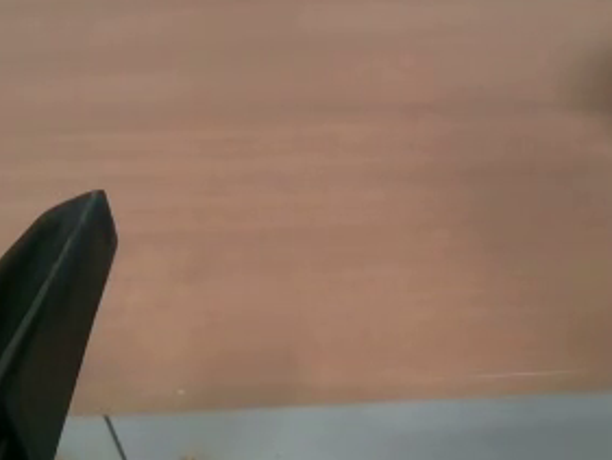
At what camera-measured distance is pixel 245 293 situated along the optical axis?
412mm

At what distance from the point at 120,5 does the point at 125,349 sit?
17.20 inches

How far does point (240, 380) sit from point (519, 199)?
222 millimetres

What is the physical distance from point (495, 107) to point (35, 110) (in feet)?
1.186

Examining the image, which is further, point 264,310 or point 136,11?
point 136,11

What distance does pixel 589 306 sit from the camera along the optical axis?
393 mm

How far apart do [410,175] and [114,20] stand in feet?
1.167

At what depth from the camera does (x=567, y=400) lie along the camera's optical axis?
36.2cm

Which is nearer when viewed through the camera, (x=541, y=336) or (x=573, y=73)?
(x=541, y=336)

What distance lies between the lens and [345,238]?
443 mm

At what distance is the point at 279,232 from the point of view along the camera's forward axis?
17.66 inches

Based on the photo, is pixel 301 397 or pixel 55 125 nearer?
pixel 301 397

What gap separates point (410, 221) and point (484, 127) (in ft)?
0.396

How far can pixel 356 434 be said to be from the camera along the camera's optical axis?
38.2 cm

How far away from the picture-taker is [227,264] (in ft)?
1.409

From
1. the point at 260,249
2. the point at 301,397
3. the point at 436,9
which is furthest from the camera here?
the point at 436,9

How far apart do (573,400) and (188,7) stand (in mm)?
514

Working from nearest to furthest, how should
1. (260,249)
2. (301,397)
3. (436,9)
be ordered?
(301,397), (260,249), (436,9)

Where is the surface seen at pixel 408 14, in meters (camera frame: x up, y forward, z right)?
(0.204, 0.666, 0.098)

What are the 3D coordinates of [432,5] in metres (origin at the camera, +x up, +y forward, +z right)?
(0.215, 0.677, 0.122)

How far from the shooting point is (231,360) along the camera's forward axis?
1.236 ft

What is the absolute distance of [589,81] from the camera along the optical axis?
56.8cm

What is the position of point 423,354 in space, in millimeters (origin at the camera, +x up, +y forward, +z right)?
(-66, 374, 63)
